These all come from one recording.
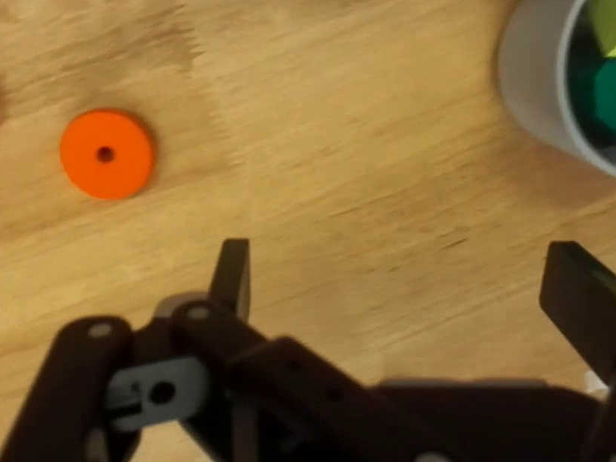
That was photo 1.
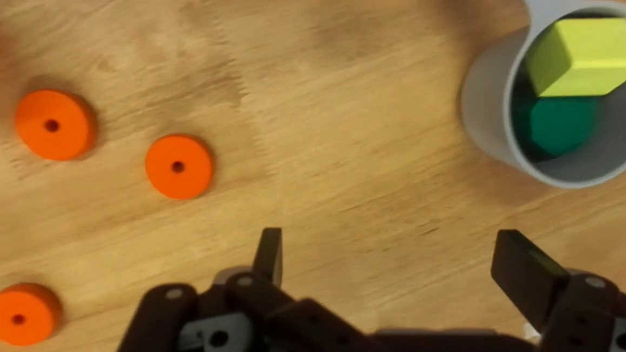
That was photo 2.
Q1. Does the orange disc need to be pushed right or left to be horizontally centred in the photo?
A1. right

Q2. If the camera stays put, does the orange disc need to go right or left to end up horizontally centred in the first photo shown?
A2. right

